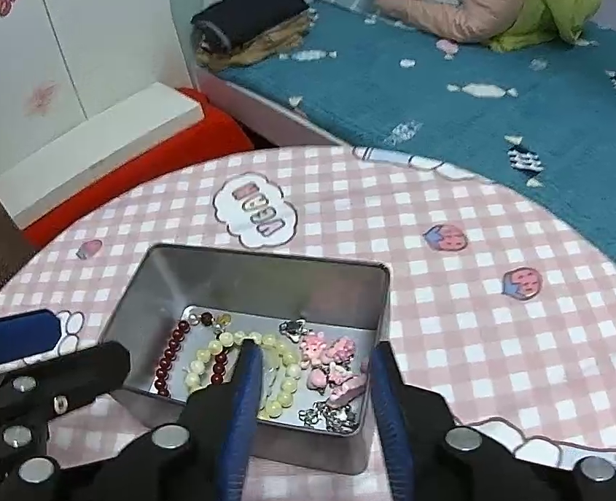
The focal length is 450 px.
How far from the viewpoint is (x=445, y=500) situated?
0.219 feet

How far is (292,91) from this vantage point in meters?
1.067

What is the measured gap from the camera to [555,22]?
3.411 feet

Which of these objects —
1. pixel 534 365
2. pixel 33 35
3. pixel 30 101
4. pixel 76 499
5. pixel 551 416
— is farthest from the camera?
pixel 30 101

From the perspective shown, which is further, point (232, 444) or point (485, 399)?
point (485, 399)

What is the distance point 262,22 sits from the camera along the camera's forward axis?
117.1cm

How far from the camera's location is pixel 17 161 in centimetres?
116.3

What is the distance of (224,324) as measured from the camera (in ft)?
0.960

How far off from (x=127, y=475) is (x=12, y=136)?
4.575 ft

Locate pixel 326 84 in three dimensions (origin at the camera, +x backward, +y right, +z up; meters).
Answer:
(-1.067, 0.045, 0.413)

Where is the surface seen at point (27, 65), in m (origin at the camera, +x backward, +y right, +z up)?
(-1.029, -0.808, 0.526)

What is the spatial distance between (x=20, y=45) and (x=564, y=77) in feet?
4.921

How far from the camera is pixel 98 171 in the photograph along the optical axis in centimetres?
106.4

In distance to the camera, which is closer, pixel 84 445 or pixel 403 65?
pixel 84 445

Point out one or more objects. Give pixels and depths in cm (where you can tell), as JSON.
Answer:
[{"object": "silver chain", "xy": [333, 416]}, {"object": "silver metal tin", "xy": [242, 270], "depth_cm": 25.7}, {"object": "dark red bead string", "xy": [169, 362]}]

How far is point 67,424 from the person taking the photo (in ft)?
0.839

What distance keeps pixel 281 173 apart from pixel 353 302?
178mm

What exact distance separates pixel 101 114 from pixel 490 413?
1.356 meters
